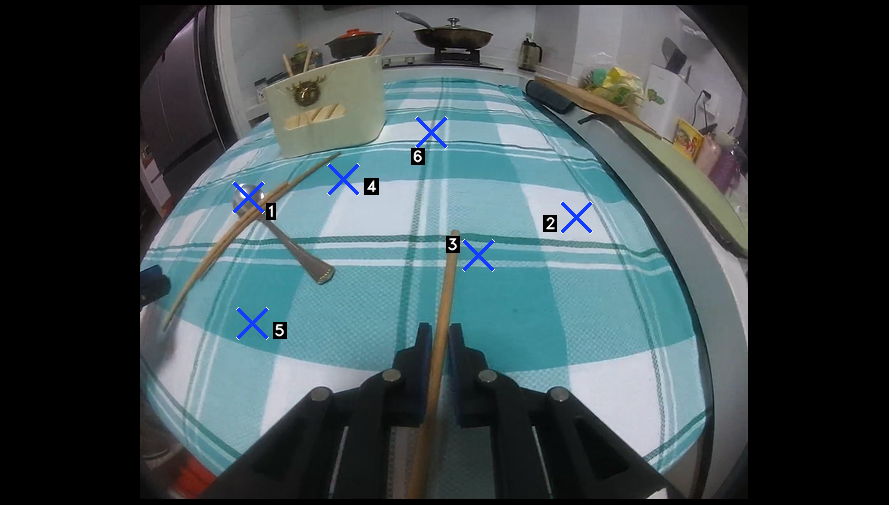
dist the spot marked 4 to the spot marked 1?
Approximately 0.115 m.
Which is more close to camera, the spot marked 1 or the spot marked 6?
Should be the spot marked 1.
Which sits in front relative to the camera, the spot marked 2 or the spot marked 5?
The spot marked 5 sits closer.
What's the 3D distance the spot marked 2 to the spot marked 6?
roughly 0.224 m
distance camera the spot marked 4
I'd say 0.221 m.
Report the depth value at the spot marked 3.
It's roughly 0.160 m from the lens.
